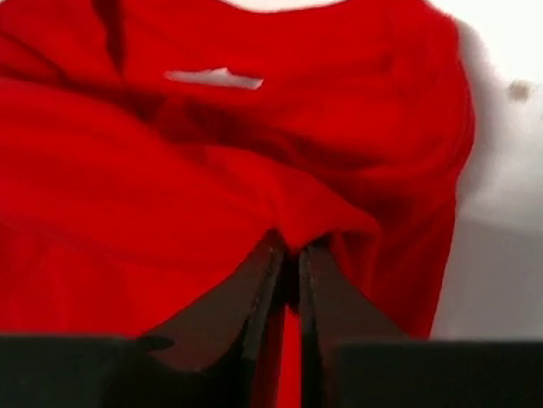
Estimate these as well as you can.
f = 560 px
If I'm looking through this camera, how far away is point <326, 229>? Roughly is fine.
By my estimate, point <326, 229> is 138 mm from the camera.
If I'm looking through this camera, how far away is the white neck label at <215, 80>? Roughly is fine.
By my estimate, the white neck label at <215, 80> is 220 mm from the camera.
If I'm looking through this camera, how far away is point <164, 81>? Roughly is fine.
By my estimate, point <164, 81> is 226 mm from the camera.
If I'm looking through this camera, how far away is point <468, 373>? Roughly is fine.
By my estimate, point <468, 373> is 32 mm from the camera.
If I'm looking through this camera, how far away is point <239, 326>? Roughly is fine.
By my estimate, point <239, 326> is 84 mm from the camera.
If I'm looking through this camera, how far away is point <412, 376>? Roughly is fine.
By my estimate, point <412, 376> is 32 mm from the camera.
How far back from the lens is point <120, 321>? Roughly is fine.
The depth at point <120, 321> is 241 mm.
